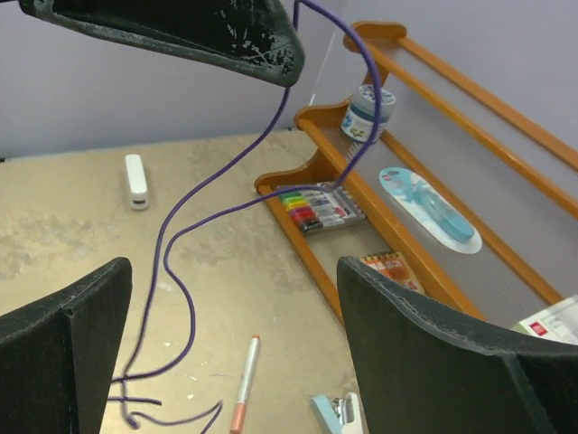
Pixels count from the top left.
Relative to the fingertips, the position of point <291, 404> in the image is lower.
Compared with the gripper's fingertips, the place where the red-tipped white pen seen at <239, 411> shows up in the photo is lower.
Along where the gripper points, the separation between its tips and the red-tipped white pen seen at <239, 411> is 3 centimeters.
